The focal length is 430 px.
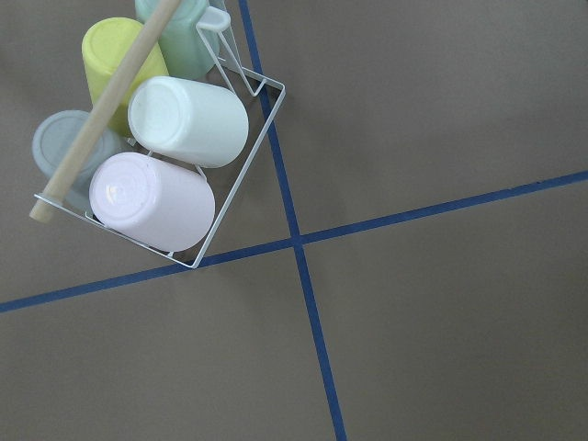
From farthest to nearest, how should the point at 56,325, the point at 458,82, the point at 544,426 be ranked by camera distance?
the point at 458,82
the point at 56,325
the point at 544,426

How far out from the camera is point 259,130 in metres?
0.481

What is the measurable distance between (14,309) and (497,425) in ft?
1.661

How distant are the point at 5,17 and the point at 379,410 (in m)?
0.631

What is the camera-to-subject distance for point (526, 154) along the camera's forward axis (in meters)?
0.463

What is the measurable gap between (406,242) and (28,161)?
0.431 meters

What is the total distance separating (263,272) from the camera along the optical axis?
0.450 meters

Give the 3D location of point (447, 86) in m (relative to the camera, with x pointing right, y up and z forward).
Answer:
(0.173, 0.154, 0.482)

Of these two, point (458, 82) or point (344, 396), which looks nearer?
point (344, 396)

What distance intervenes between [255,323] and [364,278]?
0.121 meters

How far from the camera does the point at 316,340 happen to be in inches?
17.07

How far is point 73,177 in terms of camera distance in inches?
11.79

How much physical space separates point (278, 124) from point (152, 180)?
0.215m

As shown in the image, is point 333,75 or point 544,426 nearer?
point 544,426

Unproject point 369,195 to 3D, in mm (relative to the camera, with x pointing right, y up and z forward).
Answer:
(81, 30, 461)

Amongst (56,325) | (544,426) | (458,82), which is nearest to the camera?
(544,426)

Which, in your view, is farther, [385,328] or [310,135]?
[310,135]

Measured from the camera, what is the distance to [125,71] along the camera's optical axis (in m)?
0.312

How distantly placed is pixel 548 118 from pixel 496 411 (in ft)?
1.030

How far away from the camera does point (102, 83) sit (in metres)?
0.331

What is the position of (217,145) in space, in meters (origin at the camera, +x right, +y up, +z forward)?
(-0.064, 0.064, 0.354)

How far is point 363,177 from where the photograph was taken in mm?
466

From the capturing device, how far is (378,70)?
0.490 meters
